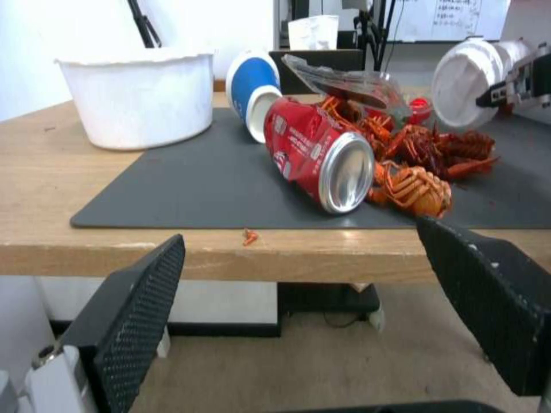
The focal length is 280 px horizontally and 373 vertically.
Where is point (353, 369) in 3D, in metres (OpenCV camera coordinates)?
(0.302, 0.458, 1.056)

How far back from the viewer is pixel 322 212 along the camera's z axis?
247 millimetres

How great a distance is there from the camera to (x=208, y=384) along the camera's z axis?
1025 millimetres

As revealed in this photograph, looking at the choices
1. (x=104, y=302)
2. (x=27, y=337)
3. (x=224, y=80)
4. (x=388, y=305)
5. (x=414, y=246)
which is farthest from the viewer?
(x=388, y=305)

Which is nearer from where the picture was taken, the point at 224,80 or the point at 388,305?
the point at 224,80

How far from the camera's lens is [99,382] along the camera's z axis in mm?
67

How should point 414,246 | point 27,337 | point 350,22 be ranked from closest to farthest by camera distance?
point 414,246, point 27,337, point 350,22

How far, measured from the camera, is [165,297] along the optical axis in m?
0.099

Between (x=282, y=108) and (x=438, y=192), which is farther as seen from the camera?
(x=282, y=108)

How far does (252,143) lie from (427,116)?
0.283 metres

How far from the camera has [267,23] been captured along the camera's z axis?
72.3 cm

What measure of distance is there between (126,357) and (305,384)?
3.463 ft

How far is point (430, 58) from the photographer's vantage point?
2.638 metres

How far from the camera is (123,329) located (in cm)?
7.5

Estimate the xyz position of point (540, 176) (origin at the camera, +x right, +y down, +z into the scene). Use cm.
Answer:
(29.0, -2.7, 29.9)

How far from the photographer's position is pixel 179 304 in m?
1.164

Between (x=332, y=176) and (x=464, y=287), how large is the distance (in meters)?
0.138

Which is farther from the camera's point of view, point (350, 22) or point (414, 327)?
point (350, 22)

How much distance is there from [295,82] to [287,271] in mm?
558

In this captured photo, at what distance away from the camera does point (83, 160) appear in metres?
0.366

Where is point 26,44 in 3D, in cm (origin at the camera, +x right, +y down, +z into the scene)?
(-70.4, -35.3, 78.6)

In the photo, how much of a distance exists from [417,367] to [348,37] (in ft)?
7.086

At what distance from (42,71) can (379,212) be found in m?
1.005
